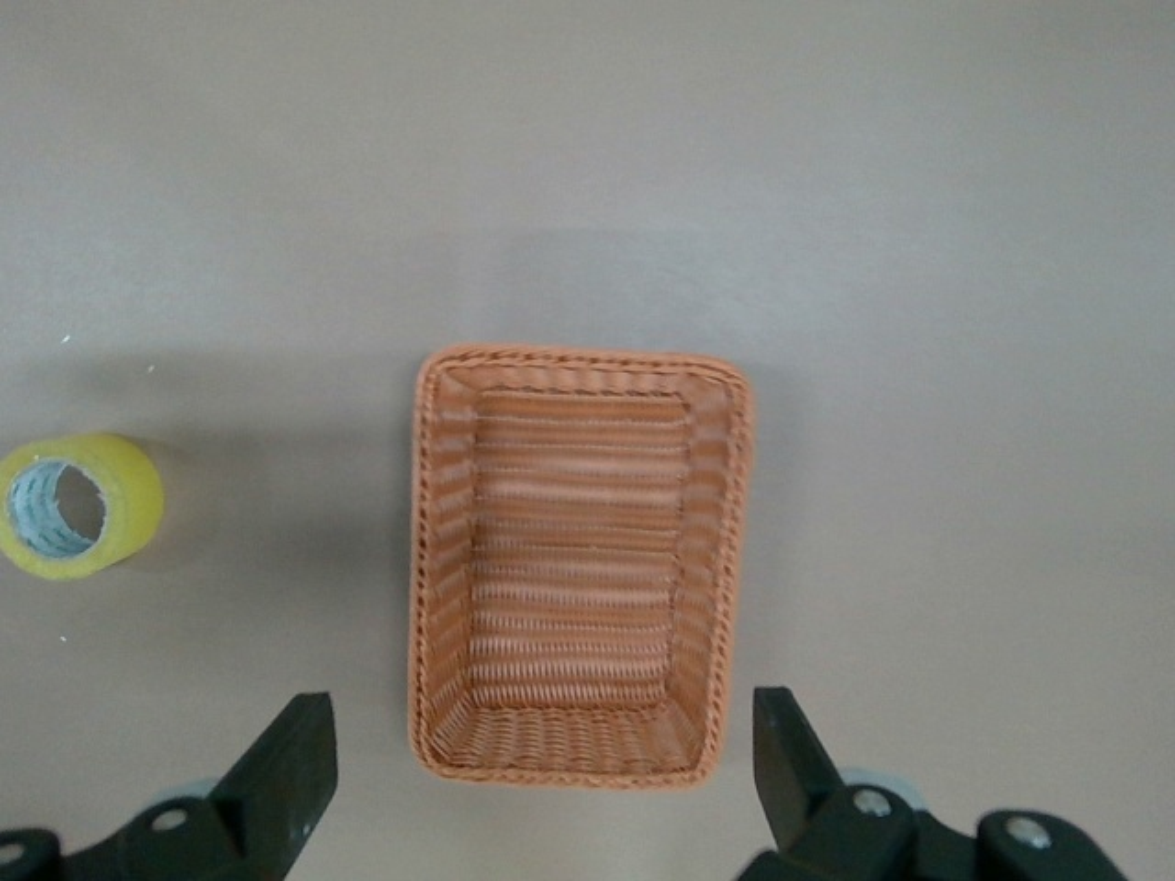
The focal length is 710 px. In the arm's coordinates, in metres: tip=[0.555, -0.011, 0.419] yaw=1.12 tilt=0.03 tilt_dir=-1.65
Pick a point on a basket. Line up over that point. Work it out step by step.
Basket: at (581, 472)
Where the gripper would land: (585, 453)
Gap right in the picture ≈ -0.004 m
Gap up in the picture ≈ -0.015 m
Picture right, in the arm's axes = (cos(yaw), sin(yaw)) = (cos(1.12), sin(1.12)) = (0.436, 0.900)
Picture up, in the arm's axes = (-sin(yaw), cos(yaw)) = (-0.900, 0.436)
Move = gap right * picture right + gap up * picture up = -0.004 * (0.436, 0.900) + (-0.015) * (-0.900, 0.436) = (0.012, -0.010) m
Target = tip + move = (0.555, -0.011) + (0.012, -0.010) = (0.567, -0.021) m
Distance to move = sqrt(0.012^2 + (-0.010)^2) = 0.016 m
Lined up to begin with (within 0.02 m)? 0.016 < 0.02, so yes
